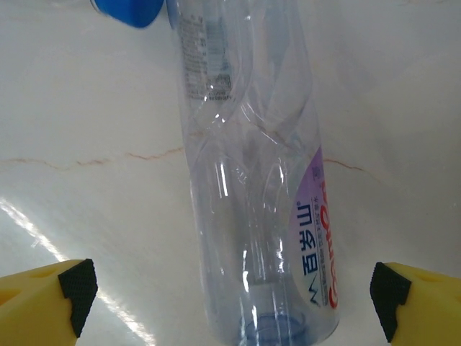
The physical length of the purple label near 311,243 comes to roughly 0.047 metres.
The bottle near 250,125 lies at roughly 0.146 metres from the camera.
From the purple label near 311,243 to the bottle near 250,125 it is 0.071 metres.
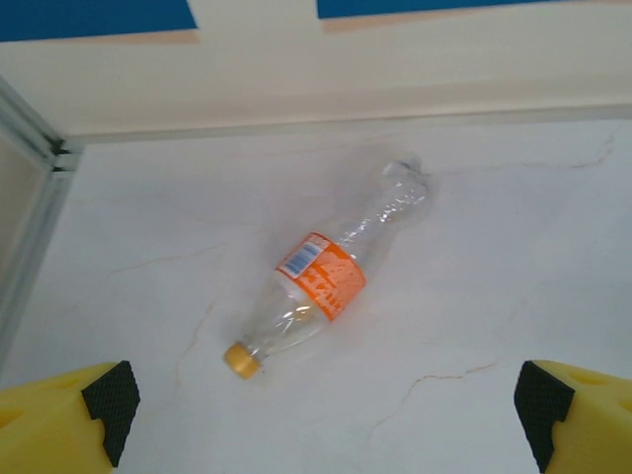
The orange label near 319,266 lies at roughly 0.325 metres from the camera.
